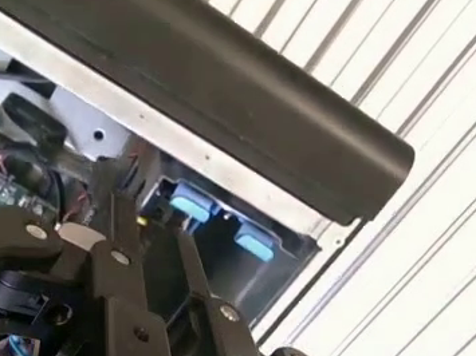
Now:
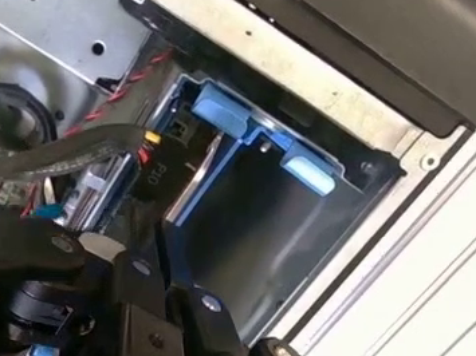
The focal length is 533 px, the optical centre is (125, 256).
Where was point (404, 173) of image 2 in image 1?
[320, 248]
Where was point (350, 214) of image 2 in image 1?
[289, 270]
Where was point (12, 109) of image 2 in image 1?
[25, 162]
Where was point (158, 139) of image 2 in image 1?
[145, 222]
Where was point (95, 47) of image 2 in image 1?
[97, 133]
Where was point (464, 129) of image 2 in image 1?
[359, 220]
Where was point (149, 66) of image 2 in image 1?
[138, 148]
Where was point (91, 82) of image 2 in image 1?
[94, 159]
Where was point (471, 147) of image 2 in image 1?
[408, 190]
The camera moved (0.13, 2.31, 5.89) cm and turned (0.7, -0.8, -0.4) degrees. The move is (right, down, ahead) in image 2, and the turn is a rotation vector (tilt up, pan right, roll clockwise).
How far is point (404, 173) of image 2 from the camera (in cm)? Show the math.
Match in image 1: (320, 248)
Lens distortion: small
Without the rotation = (320, 248) rotated by (-0.7, 0.8, 0.4) degrees = (328, 256)
Parallax in y = 256 − 173 = 83 px
Pixels from centre = 256 − 256 = 0 px
Depth = (focal length × move down − pixels from centre × move ahead) ÷ parallax = (533 × 2.31 − 0 × 5.89) ÷ 83 = (1231.23 − 0) ÷ 83 = 1231.23 ÷ 83 = 14.8 cm
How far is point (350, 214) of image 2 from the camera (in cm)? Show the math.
Match in image 1: (289, 270)
Lens distortion: small
Without the rotation = (289, 270) rotated by (-0.7, 0.8, 0.4) degrees = (297, 278)
Parallax in y = 278 − 214 = 64 px
Pixels from centre = 278 − 256 = 22 px
Depth = (focal length × move down − pixels from centre × move ahead) ÷ parallax = (533 × 2.31 − 22 × 5.89) ÷ 64 = (1231.23 − 129.58) ÷ 64 = 1101.65 ÷ 64 = 17.2 cm
